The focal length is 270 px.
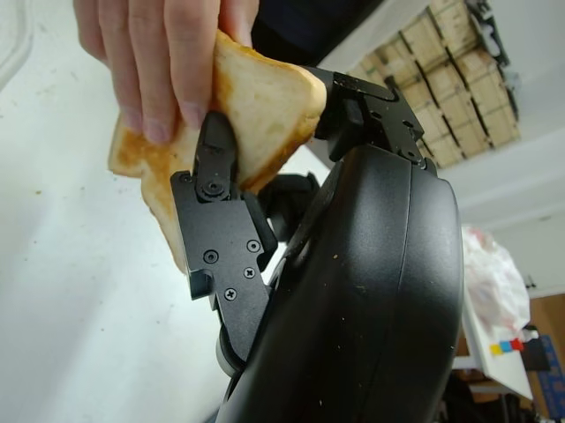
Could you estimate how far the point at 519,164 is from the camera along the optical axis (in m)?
2.609

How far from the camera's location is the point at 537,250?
300.8 cm

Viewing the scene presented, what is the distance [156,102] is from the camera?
108 mm

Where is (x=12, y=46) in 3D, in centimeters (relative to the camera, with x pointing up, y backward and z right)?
(13.5, -21.2, -21.8)

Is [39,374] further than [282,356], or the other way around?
[39,374]

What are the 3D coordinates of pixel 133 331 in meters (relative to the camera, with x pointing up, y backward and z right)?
(-0.098, -0.208, -0.109)

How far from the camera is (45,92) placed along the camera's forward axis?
22.1 cm

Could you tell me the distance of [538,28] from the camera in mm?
2072

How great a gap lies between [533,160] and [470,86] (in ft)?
3.359

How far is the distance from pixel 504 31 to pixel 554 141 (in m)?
1.128

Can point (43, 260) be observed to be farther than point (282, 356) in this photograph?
Yes

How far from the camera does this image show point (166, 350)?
21.9cm

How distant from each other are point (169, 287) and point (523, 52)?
3317mm

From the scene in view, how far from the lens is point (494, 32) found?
7.067 feet

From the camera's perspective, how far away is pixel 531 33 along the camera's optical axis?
2.111m

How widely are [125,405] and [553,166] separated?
3.698 m

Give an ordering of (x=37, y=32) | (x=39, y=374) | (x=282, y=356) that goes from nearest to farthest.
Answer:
(x=282, y=356) → (x=39, y=374) → (x=37, y=32)
